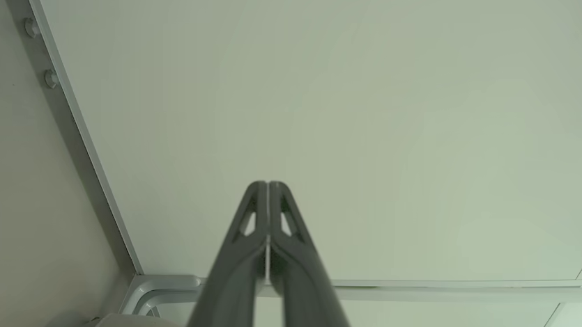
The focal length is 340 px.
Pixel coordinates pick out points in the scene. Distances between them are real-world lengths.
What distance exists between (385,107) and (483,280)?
569mm

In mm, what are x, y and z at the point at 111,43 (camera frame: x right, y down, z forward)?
(-324, -220, 588)

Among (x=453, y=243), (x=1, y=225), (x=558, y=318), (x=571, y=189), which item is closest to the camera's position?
(x=1, y=225)

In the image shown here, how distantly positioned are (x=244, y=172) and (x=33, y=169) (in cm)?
42.9

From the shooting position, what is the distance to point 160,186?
0.761 metres

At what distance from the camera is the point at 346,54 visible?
60.3 centimetres

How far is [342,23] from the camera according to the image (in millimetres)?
576

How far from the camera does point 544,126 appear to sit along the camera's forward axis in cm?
64.9

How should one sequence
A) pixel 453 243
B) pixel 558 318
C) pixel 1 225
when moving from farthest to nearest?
pixel 558 318, pixel 453 243, pixel 1 225

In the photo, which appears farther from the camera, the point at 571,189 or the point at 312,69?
the point at 571,189

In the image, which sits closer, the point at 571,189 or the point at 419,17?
the point at 419,17

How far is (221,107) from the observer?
25.88 inches

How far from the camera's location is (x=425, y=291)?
2.971 feet

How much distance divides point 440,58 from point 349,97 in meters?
0.160

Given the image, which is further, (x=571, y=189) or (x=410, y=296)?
(x=410, y=296)

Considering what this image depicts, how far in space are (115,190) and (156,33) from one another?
0.392 meters

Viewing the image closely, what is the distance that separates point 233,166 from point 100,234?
439 millimetres

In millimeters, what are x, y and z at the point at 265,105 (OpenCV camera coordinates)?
(-49, -114, 657)

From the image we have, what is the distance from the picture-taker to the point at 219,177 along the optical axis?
74.7cm

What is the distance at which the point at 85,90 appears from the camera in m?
0.634

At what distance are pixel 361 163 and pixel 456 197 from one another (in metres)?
0.218

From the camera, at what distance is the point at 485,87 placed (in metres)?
0.615

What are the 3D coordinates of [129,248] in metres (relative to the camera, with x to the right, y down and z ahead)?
(-0.433, 0.227, 0.866)
